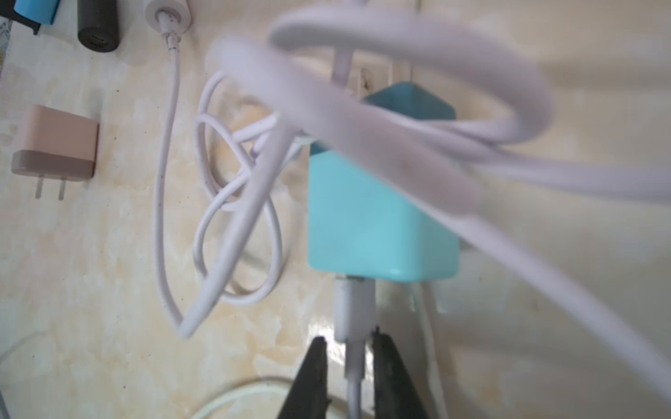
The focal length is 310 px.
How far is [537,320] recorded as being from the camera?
82 mm

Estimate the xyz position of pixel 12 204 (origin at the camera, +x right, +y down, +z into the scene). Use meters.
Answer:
(-0.353, -0.006, 0.355)

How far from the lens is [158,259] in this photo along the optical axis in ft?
0.57

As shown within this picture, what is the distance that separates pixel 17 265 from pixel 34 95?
176 millimetres

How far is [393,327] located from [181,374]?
12.3 centimetres

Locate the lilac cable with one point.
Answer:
(397, 25)

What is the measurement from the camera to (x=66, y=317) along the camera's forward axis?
252 millimetres

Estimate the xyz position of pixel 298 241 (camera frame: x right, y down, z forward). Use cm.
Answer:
(-1.5, 1.2, 13.0)

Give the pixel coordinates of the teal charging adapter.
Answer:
[377, 213]

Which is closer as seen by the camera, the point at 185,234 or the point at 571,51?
the point at 571,51

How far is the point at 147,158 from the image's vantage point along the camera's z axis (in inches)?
7.97

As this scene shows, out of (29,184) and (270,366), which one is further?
(29,184)

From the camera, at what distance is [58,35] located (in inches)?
12.91

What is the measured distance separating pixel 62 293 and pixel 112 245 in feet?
0.28

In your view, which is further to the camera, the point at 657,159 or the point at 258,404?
the point at 258,404

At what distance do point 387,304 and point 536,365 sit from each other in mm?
44

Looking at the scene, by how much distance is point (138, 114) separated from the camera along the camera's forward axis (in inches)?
8.41

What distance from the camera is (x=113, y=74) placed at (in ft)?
0.79

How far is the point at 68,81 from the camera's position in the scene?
29.7cm

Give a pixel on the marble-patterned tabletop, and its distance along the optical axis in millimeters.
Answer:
(88, 298), 234 millimeters

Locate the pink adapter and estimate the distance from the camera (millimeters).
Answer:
(57, 141), 231 millimeters
